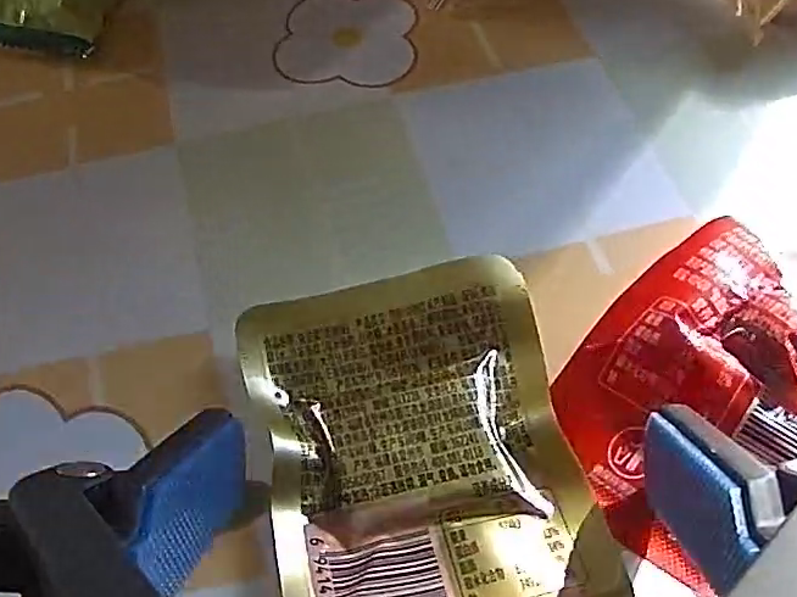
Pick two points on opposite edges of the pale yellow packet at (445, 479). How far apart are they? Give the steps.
Real size ≈ 4.9 cm
Opposite edges: (271, 511), (574, 457)
Apparent size = √((574 − 271)² + (511 − 457)²) = 308 px
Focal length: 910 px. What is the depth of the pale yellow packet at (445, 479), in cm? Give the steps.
Depth = focal length × real size / apparent size = 910 × 4.9 / 308 = 14.5 cm
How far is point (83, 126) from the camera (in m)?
0.221
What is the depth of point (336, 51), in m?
0.236
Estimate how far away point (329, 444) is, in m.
0.145
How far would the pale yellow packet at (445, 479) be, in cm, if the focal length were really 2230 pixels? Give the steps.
Depth = focal length × real size / apparent size = 2230 × 4.9 / 308 = 35.5 cm
